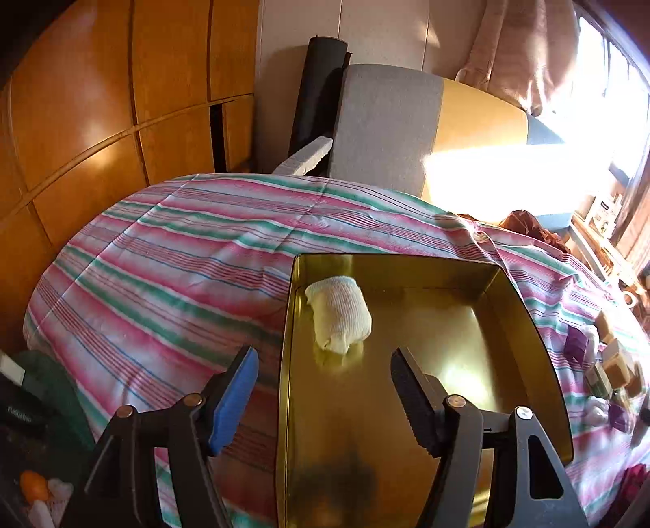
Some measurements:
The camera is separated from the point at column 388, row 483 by 0.157 m.
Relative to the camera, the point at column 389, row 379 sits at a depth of 0.229 m.
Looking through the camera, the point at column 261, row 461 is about 0.165 m away.
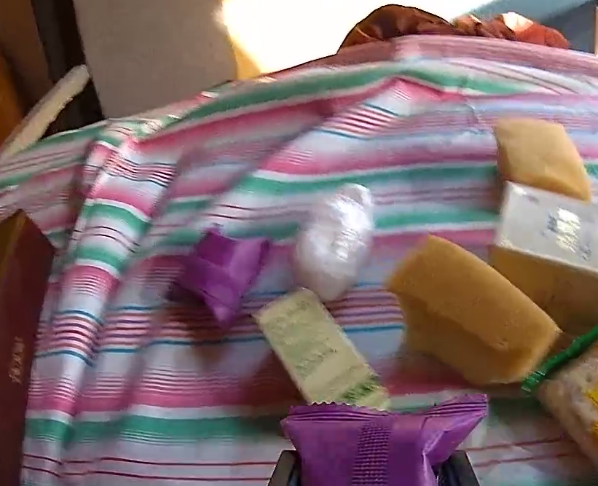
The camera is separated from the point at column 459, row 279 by 0.177 m.
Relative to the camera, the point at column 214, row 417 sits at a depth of 0.218 m.
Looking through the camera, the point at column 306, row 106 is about 0.390 m away.
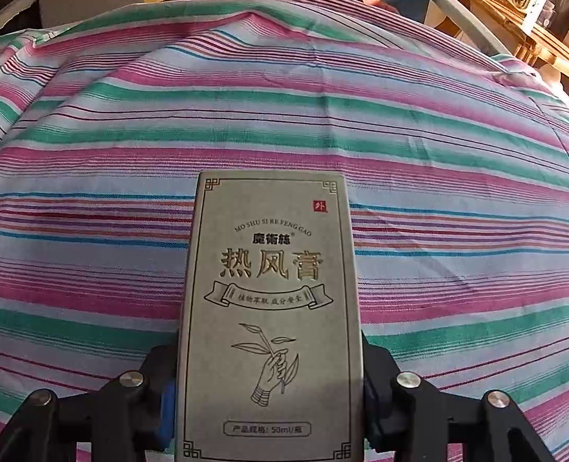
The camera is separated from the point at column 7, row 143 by 0.169 m.
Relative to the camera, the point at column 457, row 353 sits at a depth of 0.149 m.
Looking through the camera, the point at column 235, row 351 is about 0.082 m away.
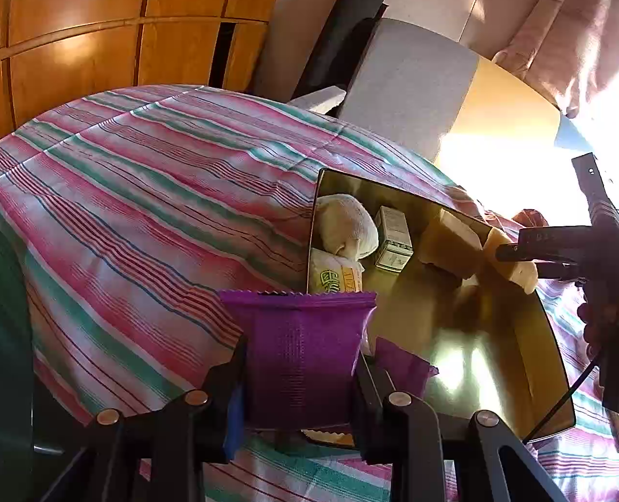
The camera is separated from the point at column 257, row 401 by 0.085 m.
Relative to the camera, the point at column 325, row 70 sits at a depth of 0.979 m.
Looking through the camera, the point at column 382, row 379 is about 0.085 m away.
